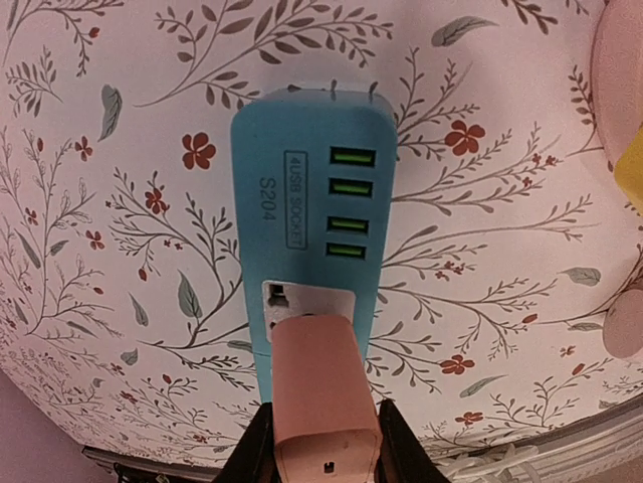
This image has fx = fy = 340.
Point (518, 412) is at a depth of 190 mm.
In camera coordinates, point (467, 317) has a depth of 154 mm.
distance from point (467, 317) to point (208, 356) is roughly 153 mm
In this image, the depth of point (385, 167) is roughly 94 mm.
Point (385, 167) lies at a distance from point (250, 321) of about 81 mm.
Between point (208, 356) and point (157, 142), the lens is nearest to point (157, 142).
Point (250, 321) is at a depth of 133 mm.
